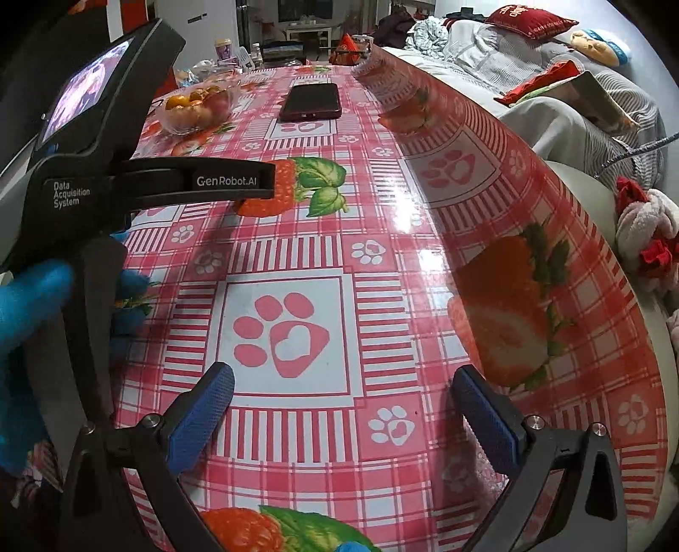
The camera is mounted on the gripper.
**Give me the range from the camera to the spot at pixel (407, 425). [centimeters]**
Approx. 9.9 cm.

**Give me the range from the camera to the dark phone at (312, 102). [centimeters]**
Approx. 27.3 cm.

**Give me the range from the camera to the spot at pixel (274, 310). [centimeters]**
Approx. 12.9 cm.

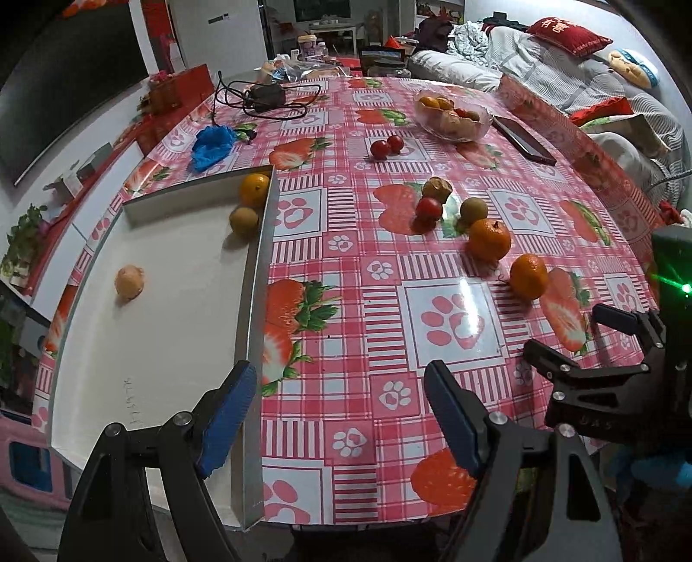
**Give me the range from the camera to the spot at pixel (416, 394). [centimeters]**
Approx. 15.0 cm.

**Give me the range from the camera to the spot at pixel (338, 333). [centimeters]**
Approx. 17.5 cm.

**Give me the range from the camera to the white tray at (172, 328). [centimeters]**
Approx. 17.9 cm.

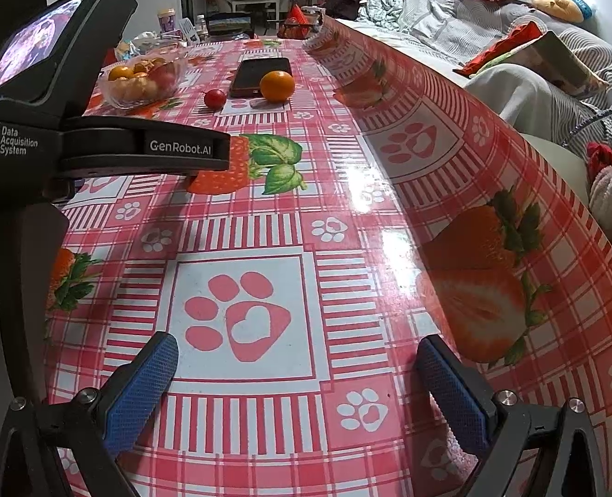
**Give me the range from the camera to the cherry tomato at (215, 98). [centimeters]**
Approx. 25.0 cm.

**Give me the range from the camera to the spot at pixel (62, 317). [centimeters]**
Approx. 10.8 cm.

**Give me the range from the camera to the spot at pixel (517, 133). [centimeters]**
Approx. 10.6 cm.

